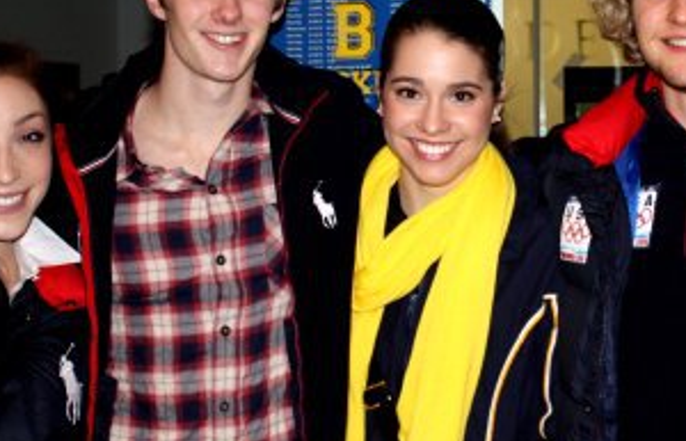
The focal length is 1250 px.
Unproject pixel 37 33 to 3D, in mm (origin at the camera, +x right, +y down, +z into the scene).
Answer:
(-1881, -1161, 7953)

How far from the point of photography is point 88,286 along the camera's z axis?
2.20 metres

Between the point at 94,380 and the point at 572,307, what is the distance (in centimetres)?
83

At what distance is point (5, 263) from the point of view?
7.24ft

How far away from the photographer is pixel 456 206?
2.14 metres

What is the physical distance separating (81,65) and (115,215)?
623 centimetres

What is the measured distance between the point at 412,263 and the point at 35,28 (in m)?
6.26

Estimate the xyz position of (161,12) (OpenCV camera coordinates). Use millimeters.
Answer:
(-336, -387, 2369)

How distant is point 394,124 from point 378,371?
44 centimetres

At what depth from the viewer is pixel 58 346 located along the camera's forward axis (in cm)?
216

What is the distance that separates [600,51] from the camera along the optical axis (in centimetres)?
648

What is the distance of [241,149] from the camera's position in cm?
232

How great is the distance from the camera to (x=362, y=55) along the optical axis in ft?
10.3

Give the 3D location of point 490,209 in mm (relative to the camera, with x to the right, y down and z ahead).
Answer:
(256, -20, 2154)

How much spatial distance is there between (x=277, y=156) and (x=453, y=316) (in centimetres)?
47

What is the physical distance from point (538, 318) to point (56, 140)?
0.93 metres

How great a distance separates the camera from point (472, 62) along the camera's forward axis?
2176mm

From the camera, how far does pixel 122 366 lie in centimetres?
221
